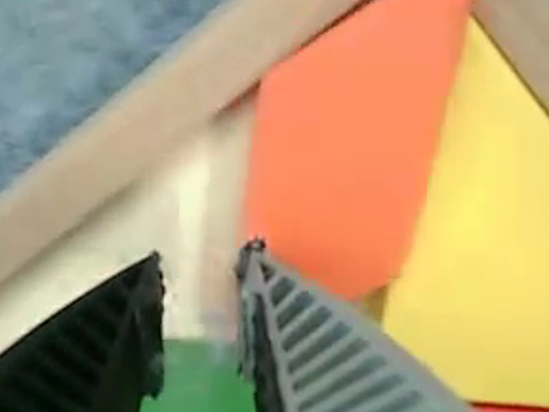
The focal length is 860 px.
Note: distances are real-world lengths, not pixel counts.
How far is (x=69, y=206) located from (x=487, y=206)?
0.208 feet

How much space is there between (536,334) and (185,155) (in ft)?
0.206

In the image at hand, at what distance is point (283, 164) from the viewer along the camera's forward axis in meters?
0.128

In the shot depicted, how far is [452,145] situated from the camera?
0.127 metres

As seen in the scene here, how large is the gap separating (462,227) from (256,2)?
4.6 cm

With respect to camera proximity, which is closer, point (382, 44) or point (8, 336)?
point (382, 44)

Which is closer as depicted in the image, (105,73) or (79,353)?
(79,353)

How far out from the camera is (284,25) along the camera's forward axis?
0.395 feet

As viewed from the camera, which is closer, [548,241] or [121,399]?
[121,399]

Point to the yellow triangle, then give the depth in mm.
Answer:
(534,273), 138 mm

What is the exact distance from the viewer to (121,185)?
134 millimetres

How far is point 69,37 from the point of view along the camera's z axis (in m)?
0.127

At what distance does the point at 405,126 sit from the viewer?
121 mm

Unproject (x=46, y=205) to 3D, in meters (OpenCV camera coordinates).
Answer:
(-0.035, 0.000, 0.132)

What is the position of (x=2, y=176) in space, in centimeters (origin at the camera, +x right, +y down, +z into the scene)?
(-4.4, -0.5, 13.8)

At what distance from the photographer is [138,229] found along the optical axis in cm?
14.0

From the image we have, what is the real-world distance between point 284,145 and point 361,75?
0.61 inches

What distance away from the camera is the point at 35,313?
147mm
